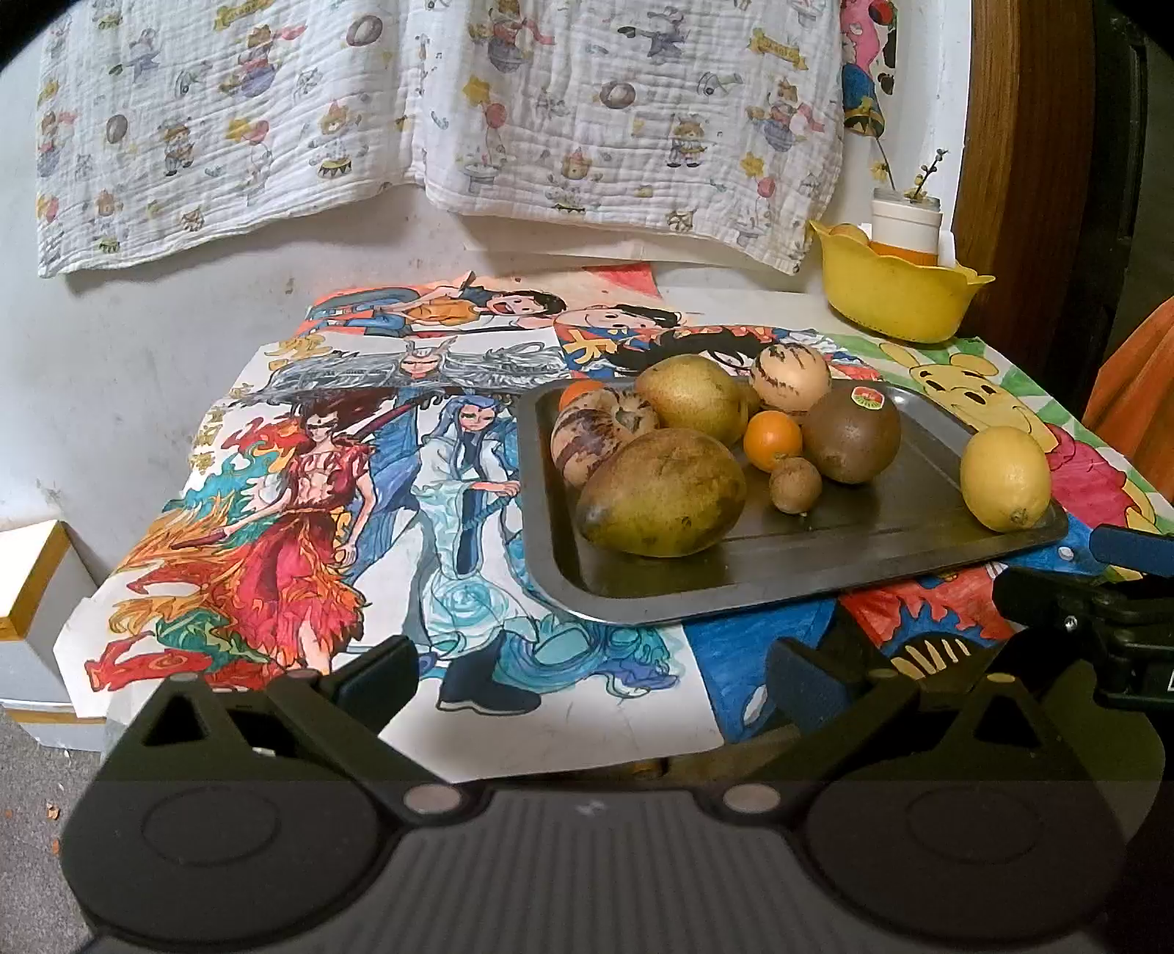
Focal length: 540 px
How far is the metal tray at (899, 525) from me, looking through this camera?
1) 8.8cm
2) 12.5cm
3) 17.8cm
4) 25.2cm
4
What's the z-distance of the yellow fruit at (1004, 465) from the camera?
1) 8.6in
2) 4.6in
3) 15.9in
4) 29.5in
1
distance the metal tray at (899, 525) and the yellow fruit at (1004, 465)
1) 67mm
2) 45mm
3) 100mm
1
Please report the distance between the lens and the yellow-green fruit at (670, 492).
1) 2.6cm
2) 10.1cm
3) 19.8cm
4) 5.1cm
3
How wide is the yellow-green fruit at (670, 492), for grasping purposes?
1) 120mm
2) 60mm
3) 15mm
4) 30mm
2
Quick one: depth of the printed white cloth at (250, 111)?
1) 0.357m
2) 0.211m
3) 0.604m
1
